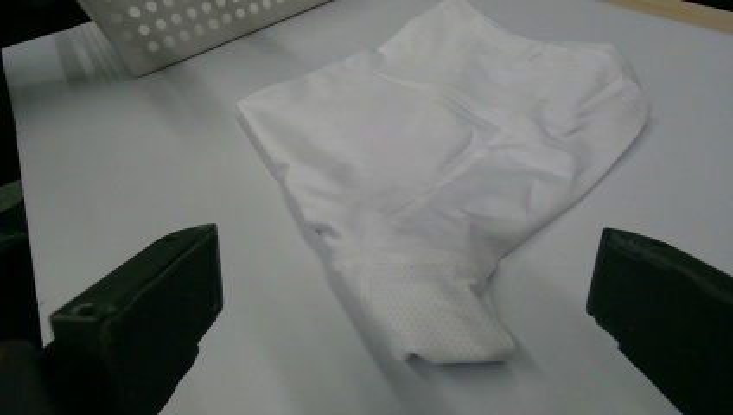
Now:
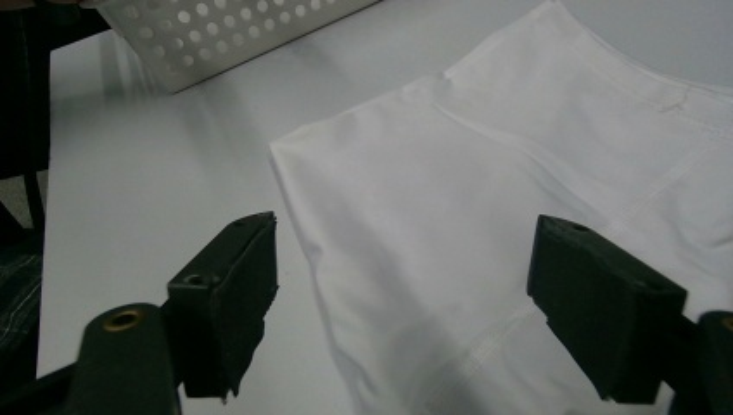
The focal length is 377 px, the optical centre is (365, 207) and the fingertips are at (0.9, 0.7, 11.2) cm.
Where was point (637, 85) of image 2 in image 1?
[514, 46]
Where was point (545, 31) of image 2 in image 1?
[451, 16]
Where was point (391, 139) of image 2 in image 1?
[338, 93]
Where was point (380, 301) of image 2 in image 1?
[338, 190]
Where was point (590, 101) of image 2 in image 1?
[485, 58]
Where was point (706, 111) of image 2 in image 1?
[556, 55]
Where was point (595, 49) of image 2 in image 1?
[487, 26]
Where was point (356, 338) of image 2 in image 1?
[321, 211]
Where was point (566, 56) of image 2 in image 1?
[466, 31]
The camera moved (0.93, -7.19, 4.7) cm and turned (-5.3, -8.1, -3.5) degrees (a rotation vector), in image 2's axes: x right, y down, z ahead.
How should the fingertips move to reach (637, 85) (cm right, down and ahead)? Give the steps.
In image 1: (514, 46)
Lens distortion: small
Corrected for the turn = (514, 46) rotated by (5.3, 8.1, 3.5) degrees = (601, 1)
Disparity in y = 1 - 85 = -84 px
Pixels from centre = 1 - 207 = -206 px
Depth = (focal length × move down - pixels from centre × move ahead) / disparity = (377 × (-7.19) - (-206) × 4.7) / (-84) = (-2710.63 - (-968.2)) / (-84) = -1742.43 / (-84) = 20.7 cm
Right of the camera ≈ 15.1 cm
Down from the camera ≈ -6.8 cm
From the fingertips = (right, down, depth) - fingertips = (15.1, -6.8, 20.7) - (0.9, 0.7, 11.2) = (14.2, -7.5, 9.5) cm
Would the fingertips close on that exact spot? no
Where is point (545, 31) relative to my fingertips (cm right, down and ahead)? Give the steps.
In image 1: (451, 16)
Lens distortion: small
Corrected for the turn = (451, 16) rotated by (5.3, 8.1, 3.5) degrees = (530, -33)
Disparity in y = -33 - 31 = -64 px
Pixels from centre = -33 - 207 = -240 px
Depth = (focal length × move down - pixels from centre × move ahead) / disparity = (377 × (-7.19) - (-240) × 4.7) / (-64) = (-2710.63 - (-1128)) / (-64) = -1582.63 / (-64) = 24.7 cm
Right of the camera = (x - centre x) × depth / focal length = (545 - 365) × 24.7 / 377 = 11.8 cm
Down from the camera = (y - centre y) × depth / focal length = (31 - 207) × 24.7 / 377 = -11.5 cm
From the fingertips = (right, down, depth) - fingertips = (11.8, -11.5, 24.7) - (0.9, 0.7, 11.2) = (10.9, -12.2, 13.5) cm
Would the fingertips close on that exact spot? no
